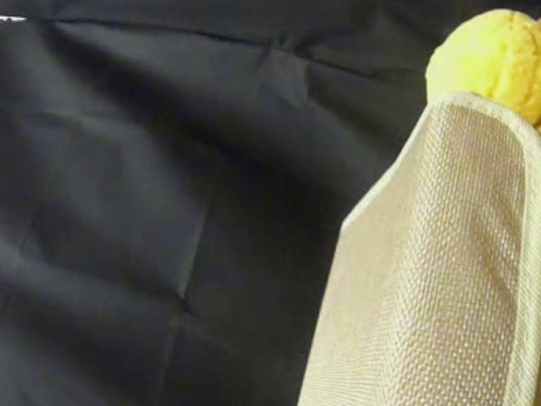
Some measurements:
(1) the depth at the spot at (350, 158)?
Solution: About 99.1 centimeters.
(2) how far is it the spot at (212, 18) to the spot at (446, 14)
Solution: About 52.6 centimeters.
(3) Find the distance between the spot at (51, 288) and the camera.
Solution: About 84.2 centimeters.
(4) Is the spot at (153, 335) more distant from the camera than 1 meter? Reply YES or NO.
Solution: NO.
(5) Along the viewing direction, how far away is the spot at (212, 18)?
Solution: About 100.2 centimeters.
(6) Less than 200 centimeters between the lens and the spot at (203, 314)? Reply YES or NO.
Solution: YES.
